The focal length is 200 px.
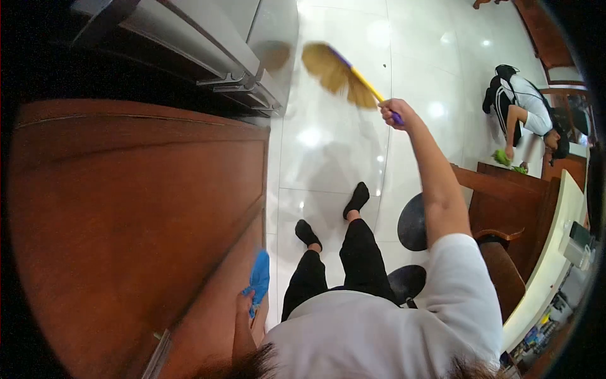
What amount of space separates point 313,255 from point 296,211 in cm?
27.5

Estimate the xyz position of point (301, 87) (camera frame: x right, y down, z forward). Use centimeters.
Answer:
(-2.2, -57.6, 97.7)

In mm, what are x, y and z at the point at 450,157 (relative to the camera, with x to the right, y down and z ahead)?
(961, -221, 1020)

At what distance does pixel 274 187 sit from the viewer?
43.87 inches

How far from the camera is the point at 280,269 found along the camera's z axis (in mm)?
1258

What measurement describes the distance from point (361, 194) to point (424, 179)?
2.496ft

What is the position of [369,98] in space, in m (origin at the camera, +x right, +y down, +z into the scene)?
(0.350, -0.512, 0.946)

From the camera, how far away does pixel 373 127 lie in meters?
0.993

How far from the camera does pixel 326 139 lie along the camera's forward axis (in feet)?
3.394

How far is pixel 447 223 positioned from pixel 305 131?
0.898m

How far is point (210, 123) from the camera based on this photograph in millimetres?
434

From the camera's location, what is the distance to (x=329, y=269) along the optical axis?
977mm

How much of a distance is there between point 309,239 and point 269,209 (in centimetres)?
30.4

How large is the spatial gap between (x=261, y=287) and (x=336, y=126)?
85.5cm

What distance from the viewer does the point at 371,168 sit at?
1.050 meters

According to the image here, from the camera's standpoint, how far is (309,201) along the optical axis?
111.2 cm

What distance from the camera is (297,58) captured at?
93.4 centimetres

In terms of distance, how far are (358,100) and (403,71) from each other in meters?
0.382
